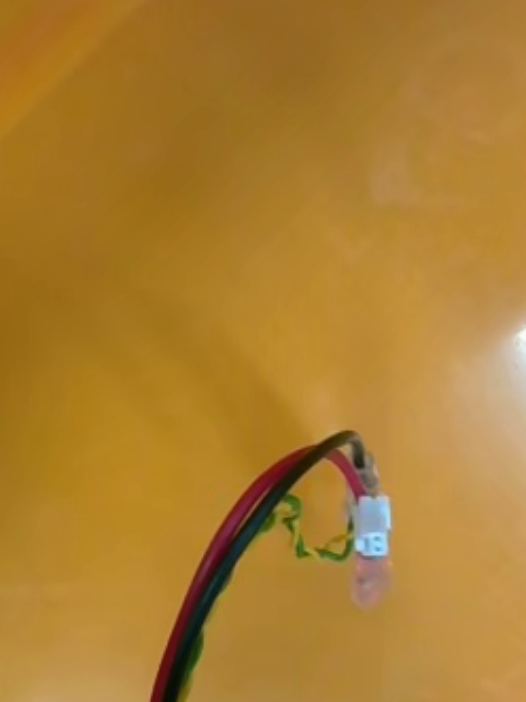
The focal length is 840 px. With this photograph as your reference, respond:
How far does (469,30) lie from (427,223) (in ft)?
0.106

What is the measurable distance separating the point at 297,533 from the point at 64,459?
0.049 metres

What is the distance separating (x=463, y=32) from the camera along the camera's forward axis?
15.0 cm

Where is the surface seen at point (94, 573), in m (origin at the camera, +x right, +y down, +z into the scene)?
(-0.034, 0.045, 0.164)

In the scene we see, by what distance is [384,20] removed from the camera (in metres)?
0.148

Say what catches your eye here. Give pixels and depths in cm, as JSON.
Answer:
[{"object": "little white plug", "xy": [370, 529], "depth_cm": 16.8}]

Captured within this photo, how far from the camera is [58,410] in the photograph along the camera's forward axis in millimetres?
156

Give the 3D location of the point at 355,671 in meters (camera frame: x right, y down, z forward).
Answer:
(0.019, 0.068, 0.175)

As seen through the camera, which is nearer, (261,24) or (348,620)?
(261,24)

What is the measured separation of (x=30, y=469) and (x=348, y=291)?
6.9 centimetres

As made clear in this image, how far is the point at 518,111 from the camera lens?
0.506 feet

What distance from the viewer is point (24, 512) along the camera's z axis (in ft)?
0.524

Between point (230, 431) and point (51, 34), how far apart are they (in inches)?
3.05

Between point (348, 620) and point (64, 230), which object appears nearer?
point (64, 230)

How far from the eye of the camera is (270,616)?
6.70 inches

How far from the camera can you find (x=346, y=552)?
0.169 metres

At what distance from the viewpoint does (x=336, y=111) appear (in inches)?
5.93
